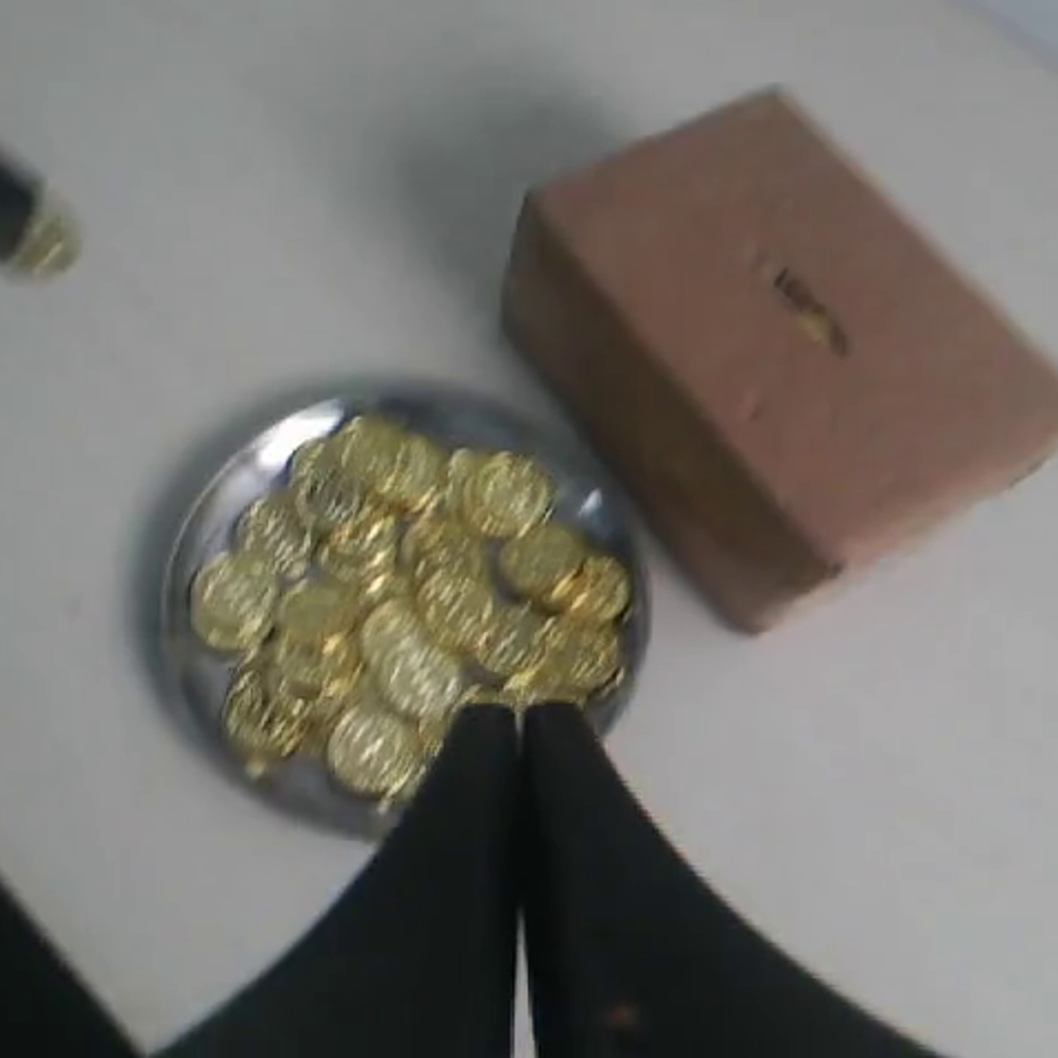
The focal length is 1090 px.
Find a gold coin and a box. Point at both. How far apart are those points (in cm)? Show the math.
Gold coin: pixel (373, 748), depth ≈ 44.4 cm
Box: pixel (799, 391), depth ≈ 41.8 cm
Difference in the image plane ≈ 21.9 cm
Depth difference = 44.4 − 41.8 = 2.6 cm
Total distance = √(difference in the image plane² + depth difference²) = √(21.9² + 2.6²) = 22.1 cm
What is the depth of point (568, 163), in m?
0.604
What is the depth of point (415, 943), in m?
0.073
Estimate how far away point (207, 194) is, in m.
0.573
